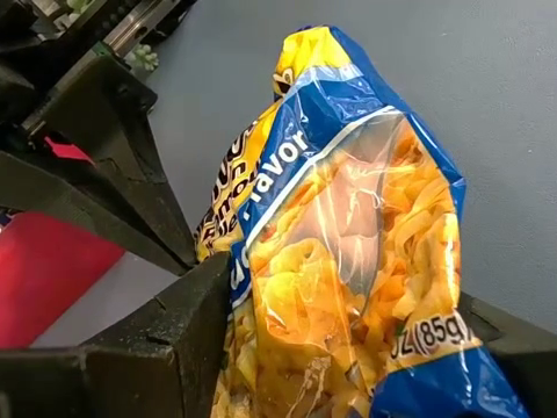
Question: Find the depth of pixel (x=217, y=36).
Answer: 11.0 in.

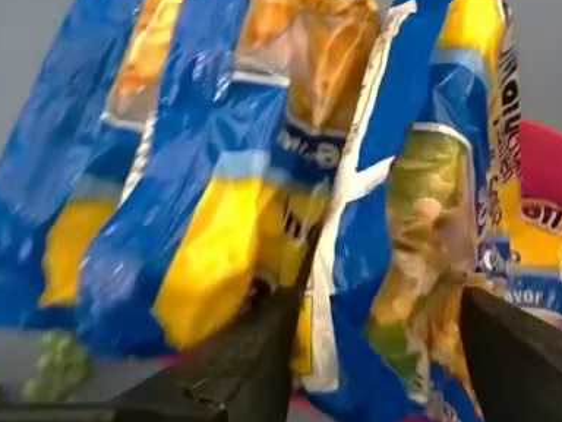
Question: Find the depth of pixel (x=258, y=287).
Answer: 3.7 in.

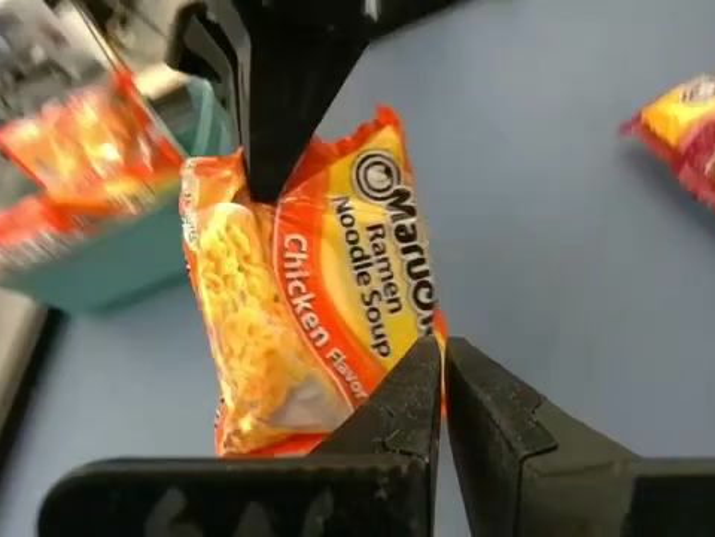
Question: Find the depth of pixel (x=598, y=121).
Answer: 11.4 in.

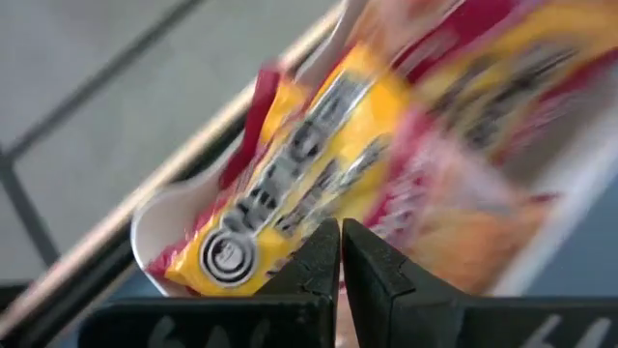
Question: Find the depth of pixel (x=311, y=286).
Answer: 2.4 in.

